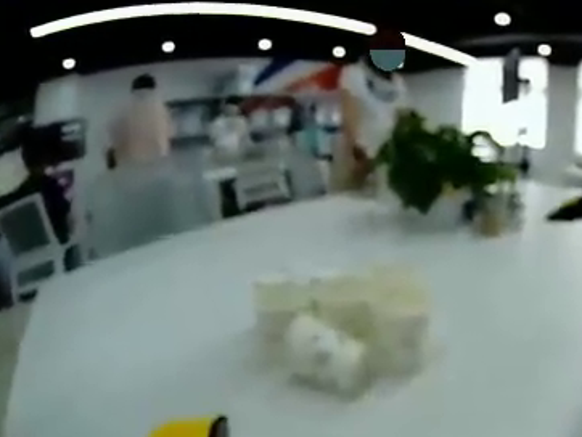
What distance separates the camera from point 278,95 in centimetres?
550.4

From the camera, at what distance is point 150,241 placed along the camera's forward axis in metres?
1.11

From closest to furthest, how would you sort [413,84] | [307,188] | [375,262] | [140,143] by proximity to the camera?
[375,262] → [140,143] → [307,188] → [413,84]

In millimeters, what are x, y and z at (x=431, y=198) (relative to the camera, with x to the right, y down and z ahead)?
(356, -57, 825)

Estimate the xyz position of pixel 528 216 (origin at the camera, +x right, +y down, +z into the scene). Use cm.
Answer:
(77.7, -3.0, 94.3)

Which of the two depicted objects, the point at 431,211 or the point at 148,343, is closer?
the point at 148,343

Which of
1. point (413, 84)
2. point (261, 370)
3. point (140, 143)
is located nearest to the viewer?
point (261, 370)

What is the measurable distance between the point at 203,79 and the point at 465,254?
5.18 m

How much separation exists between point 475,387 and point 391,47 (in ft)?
5.30

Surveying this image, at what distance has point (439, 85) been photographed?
17.958 ft

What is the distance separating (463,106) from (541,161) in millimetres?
1670

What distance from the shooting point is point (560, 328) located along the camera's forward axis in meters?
0.35

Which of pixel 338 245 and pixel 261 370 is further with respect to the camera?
pixel 338 245

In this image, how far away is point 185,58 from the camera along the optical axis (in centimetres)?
477.4

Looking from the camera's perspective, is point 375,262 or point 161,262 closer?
point 375,262

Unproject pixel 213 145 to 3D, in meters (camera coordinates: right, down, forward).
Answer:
(-1.109, -0.993, 4.552)

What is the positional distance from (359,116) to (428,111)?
4845 millimetres

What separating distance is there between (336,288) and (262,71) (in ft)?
18.33

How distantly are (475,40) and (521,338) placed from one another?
5538mm

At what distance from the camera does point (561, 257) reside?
0.58 metres

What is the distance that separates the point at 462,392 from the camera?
11.58 inches

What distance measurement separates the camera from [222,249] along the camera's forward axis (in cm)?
90.3

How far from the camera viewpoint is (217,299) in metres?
0.62
